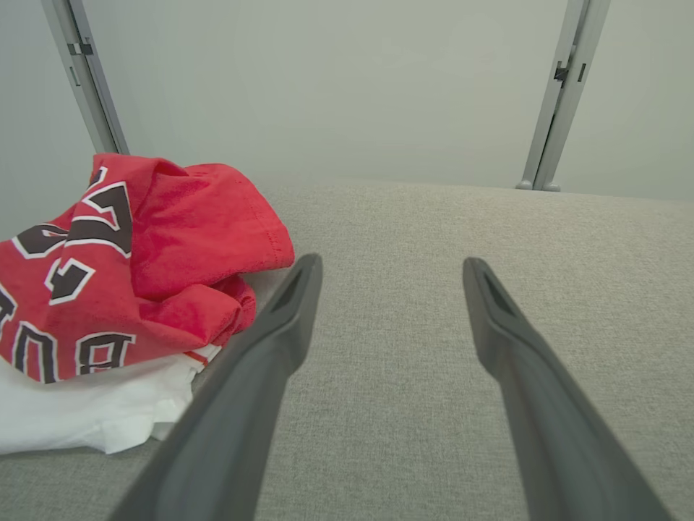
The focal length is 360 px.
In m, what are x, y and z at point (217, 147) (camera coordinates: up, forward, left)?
(0.267, 0.854, 0.305)

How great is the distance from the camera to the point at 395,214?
1.313 feet

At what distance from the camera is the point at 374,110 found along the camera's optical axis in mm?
762

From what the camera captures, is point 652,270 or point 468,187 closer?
point 652,270

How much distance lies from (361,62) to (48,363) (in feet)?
2.338

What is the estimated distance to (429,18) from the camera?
650mm

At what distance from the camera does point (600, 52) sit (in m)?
0.633

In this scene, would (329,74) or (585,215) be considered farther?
(329,74)

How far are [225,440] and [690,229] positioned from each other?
52.7 centimetres

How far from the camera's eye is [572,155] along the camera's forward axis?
755 millimetres

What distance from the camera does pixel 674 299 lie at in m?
0.275

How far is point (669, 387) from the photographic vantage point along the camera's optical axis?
8.44 inches

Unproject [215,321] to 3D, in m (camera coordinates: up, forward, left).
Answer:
(-0.038, 0.228, 0.081)

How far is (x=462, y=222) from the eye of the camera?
15.08 inches

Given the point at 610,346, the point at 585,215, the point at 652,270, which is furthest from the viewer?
the point at 585,215

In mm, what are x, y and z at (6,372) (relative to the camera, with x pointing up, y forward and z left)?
(-67, 221, 203)

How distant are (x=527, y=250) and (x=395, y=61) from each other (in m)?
0.544

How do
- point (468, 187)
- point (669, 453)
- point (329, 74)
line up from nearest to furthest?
point (669, 453), point (468, 187), point (329, 74)

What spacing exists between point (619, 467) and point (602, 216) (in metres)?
0.448

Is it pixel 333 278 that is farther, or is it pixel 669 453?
pixel 333 278

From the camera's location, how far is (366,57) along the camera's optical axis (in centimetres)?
70.4

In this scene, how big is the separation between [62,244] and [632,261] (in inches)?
17.64

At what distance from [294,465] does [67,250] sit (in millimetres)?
164
